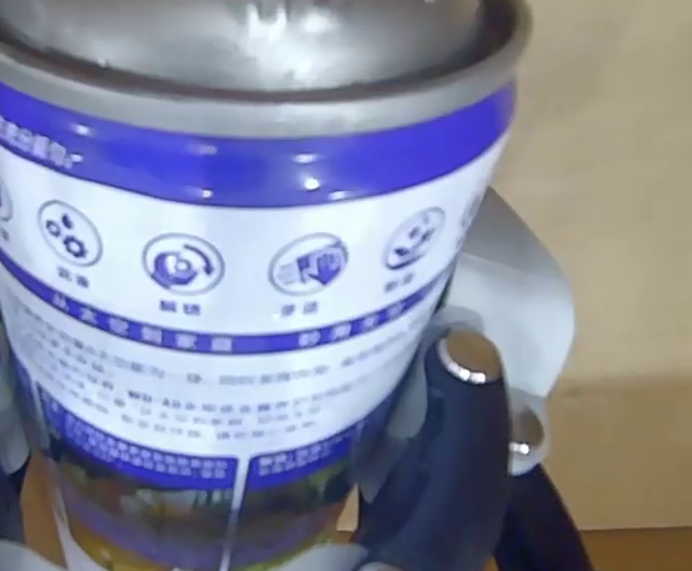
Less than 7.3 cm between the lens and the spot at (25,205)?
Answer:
Yes.
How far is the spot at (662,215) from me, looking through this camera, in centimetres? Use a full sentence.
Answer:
The spot at (662,215) appears at a camera distance of 13.6 cm.
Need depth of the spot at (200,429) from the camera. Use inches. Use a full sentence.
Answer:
Looking through the camera, the spot at (200,429) is about 2.9 in away.
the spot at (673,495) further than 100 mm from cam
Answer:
Yes.
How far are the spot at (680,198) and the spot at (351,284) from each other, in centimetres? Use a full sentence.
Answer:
The vector from the spot at (680,198) to the spot at (351,284) has a length of 9.7 cm.
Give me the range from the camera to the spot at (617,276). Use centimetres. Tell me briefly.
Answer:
The depth of the spot at (617,276) is 14.7 cm.
